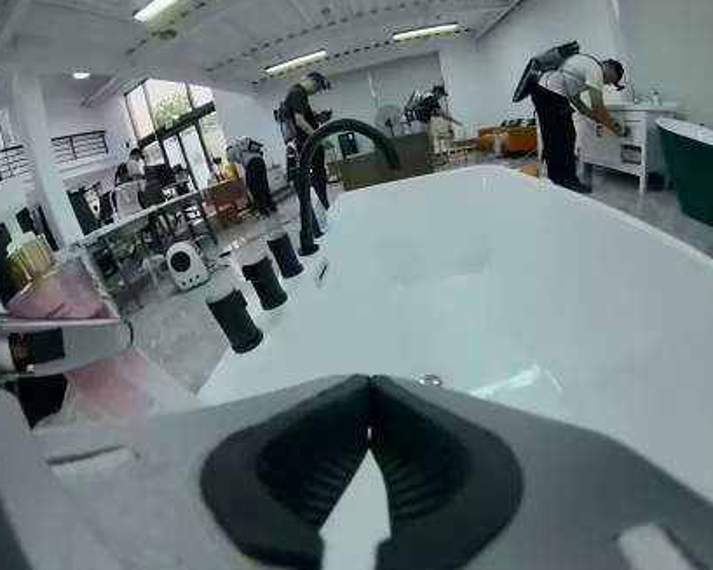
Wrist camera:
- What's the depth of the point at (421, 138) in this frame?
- 2.02 m
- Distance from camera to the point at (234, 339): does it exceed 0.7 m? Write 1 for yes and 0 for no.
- 0
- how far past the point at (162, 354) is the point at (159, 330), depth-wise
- 0.27 m
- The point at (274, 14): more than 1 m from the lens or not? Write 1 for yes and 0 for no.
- 1
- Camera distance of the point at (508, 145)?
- 4.00 m
